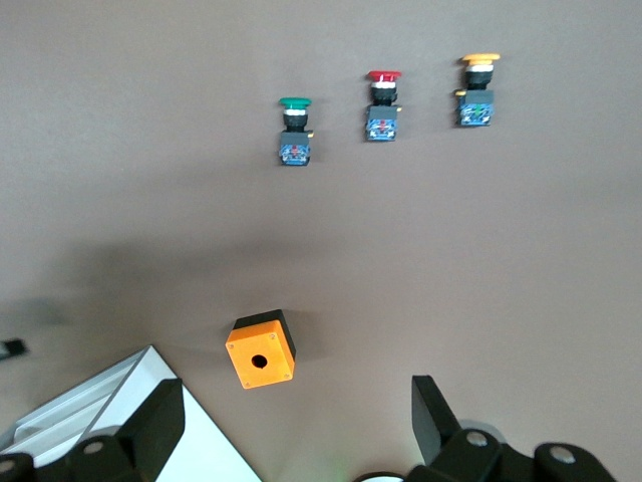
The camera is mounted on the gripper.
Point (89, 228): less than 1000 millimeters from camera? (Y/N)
Y
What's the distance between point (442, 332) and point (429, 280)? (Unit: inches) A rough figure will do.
approximately 3 inches
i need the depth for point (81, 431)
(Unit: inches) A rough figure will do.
approximately 18 inches
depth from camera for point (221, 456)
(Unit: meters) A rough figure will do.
approximately 0.61 meters
